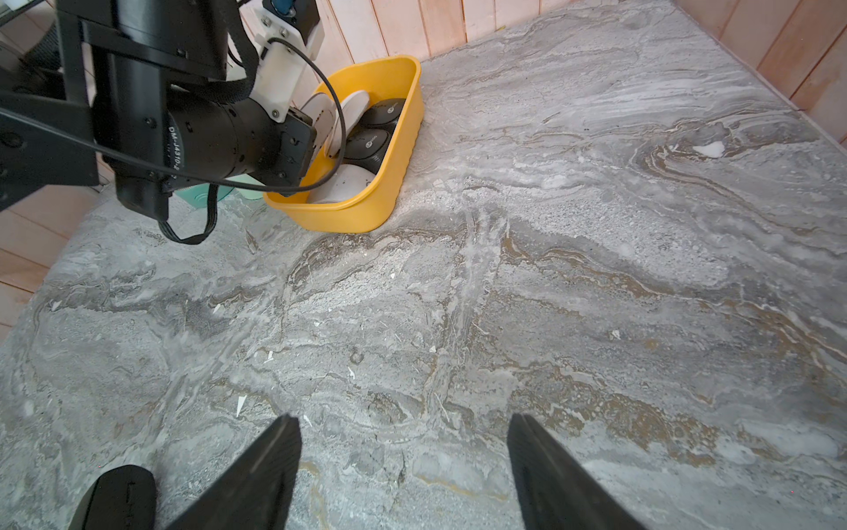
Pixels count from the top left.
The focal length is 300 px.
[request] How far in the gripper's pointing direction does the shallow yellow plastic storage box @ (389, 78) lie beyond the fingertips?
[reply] 42.3 cm
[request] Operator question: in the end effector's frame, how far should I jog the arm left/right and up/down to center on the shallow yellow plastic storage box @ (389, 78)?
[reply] 2.8 cm to the left, then 11.7 cm up
